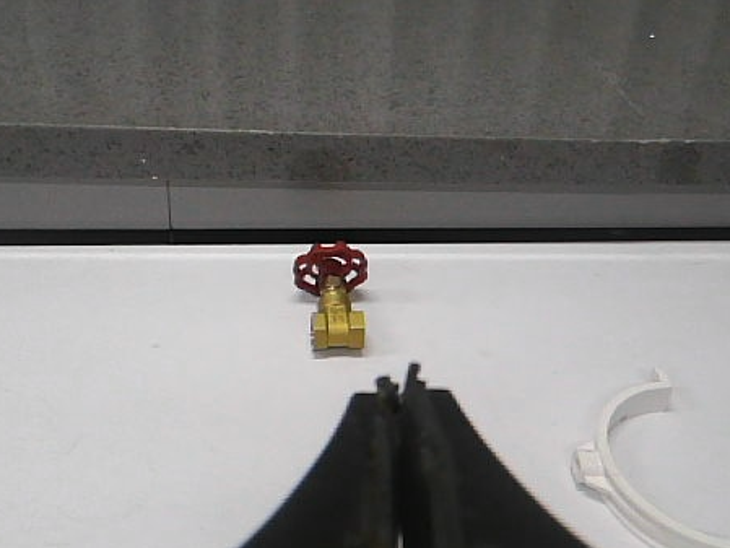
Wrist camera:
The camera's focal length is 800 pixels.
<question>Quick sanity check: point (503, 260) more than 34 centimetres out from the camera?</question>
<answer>yes</answer>
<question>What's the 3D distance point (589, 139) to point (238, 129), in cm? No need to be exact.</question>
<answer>My estimate is 26 centimetres.</answer>
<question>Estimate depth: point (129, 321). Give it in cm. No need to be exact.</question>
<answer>Depth: 53 centimetres.</answer>
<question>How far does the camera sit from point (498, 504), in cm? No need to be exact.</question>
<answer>Close to 9 centimetres.</answer>
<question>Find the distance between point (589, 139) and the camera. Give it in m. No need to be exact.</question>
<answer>Roughly 0.59 metres.</answer>
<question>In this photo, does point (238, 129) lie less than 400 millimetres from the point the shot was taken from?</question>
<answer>no</answer>
